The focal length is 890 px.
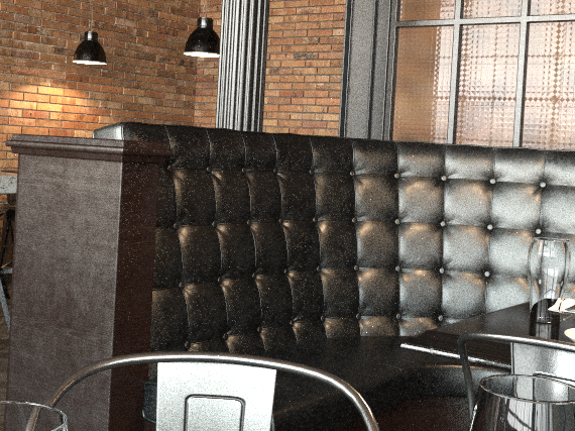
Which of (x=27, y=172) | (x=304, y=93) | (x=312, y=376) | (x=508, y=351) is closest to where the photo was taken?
(x=312, y=376)

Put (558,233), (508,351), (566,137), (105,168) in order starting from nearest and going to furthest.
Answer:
(508,351) < (105,168) < (558,233) < (566,137)

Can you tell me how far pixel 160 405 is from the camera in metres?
1.30

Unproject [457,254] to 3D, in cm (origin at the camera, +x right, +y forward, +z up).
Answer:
(63, 334, -14)

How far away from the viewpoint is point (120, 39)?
8.39 meters

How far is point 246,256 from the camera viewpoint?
2.89 m

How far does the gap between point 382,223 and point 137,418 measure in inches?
49.6

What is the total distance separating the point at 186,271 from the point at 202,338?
0.68ft

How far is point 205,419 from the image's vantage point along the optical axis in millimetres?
1304

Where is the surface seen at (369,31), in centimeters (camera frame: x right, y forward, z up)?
(39, 425, 88)

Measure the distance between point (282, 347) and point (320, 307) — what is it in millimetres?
259

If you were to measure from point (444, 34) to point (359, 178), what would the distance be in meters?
1.09

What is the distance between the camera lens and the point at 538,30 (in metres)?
3.79

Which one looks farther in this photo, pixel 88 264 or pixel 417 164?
pixel 417 164

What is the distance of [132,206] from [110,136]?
0.29 m

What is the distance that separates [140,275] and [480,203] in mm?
1466

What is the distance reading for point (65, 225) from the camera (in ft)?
8.10

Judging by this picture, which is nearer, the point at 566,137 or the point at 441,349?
the point at 441,349

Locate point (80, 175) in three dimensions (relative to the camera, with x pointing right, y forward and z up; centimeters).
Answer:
(-56, 243, 11)

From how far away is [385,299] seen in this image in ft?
10.8

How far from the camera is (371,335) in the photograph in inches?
128

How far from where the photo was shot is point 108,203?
2365 millimetres

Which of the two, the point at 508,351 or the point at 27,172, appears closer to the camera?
the point at 508,351
